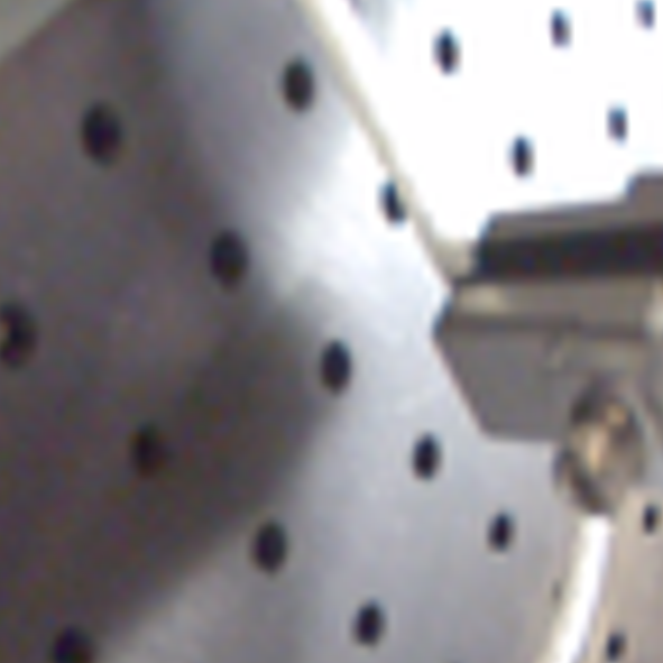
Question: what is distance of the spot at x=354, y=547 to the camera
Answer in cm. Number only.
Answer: 16.2

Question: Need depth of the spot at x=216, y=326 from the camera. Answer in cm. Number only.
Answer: 14.4

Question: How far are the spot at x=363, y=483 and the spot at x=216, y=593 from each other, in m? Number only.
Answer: 0.031

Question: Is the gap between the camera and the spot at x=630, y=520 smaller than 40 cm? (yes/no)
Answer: yes

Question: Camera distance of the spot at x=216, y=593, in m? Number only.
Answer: 0.145

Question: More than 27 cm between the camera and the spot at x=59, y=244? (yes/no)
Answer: no

